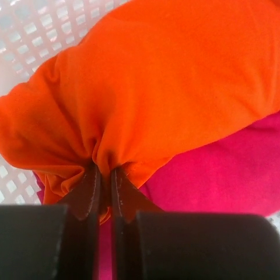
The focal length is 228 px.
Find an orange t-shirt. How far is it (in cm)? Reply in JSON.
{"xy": [166, 81], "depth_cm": 13.1}
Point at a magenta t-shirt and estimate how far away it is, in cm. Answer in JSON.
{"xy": [223, 169], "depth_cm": 18.3}
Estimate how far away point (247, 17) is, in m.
0.145
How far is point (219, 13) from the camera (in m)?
0.142
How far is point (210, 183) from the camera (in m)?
0.179
